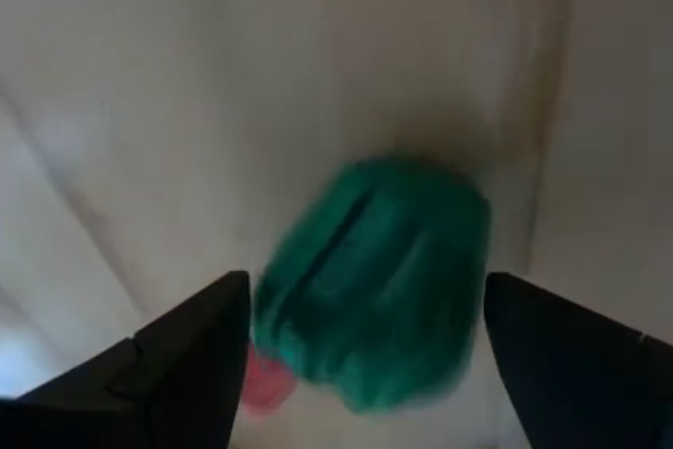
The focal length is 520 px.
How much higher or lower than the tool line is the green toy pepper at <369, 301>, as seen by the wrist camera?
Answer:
Down by 1 mm.
